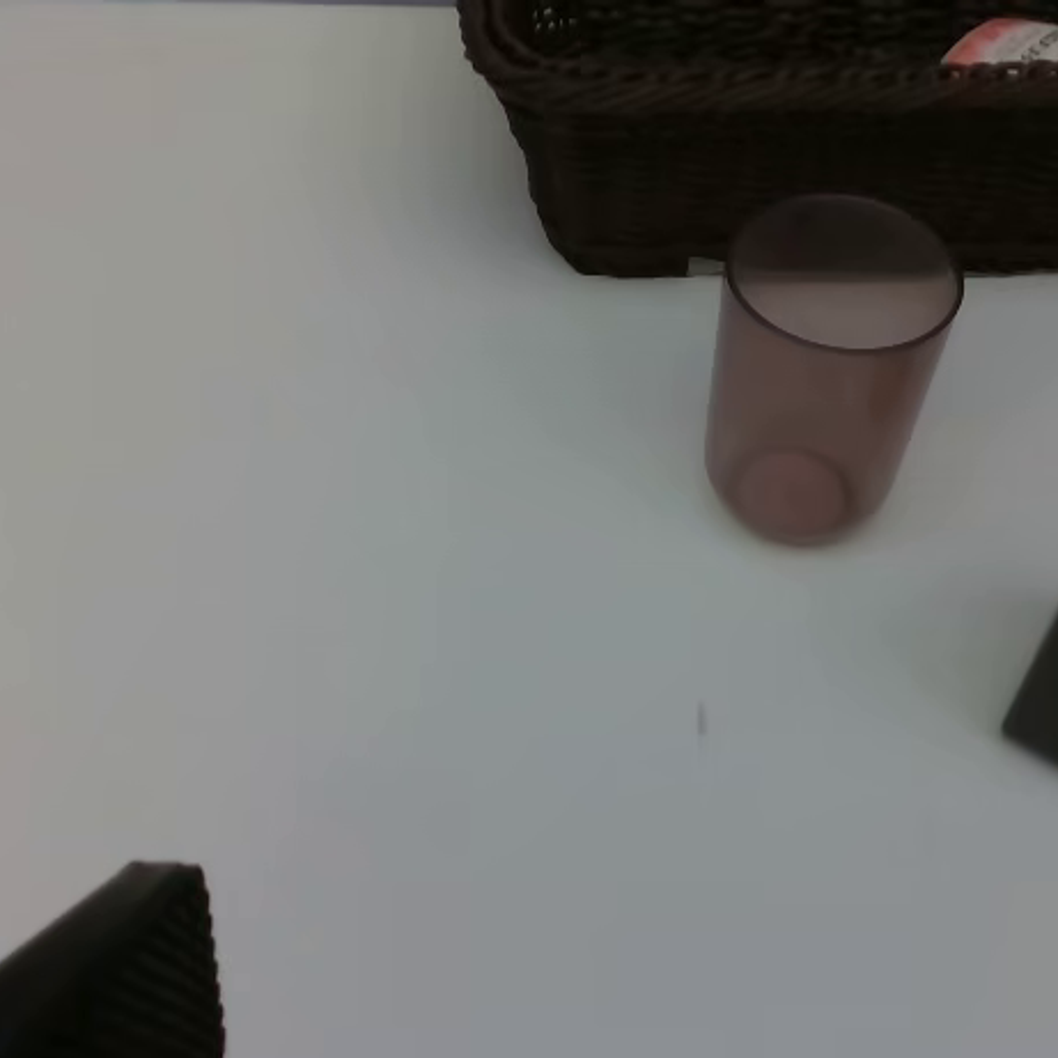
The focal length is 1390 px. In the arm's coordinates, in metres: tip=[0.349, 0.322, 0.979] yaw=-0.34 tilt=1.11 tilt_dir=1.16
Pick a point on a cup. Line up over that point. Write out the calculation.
Cup: at (831, 368)
Going straight down, the gripper lands: below the image
Error right in the image ≈ 0.073 m
Error up in the image ≈ 0.229 m
Image right, in the arm's axes = (cos(yaw), sin(yaw)) = (cos(-0.34), sin(-0.34)) = (0.943, -0.333)
Image up, in the arm's axes = (-sin(yaw), cos(yaw)) = (0.333, 0.943)
Move = error right × image right + error up × image up = 0.073 × (0.943, -0.333) + 0.229 × (0.333, 0.943) = (0.145, 0.192) m
Goal = tip + move = (0.349, 0.322) + (0.145, 0.192) = (0.494, 0.514) m
Distance to move = √(0.145² + 0.192²) = 0.241 m
Lined up before moving (within 0.02 m)? 0.241 ≥ 0.02, so no
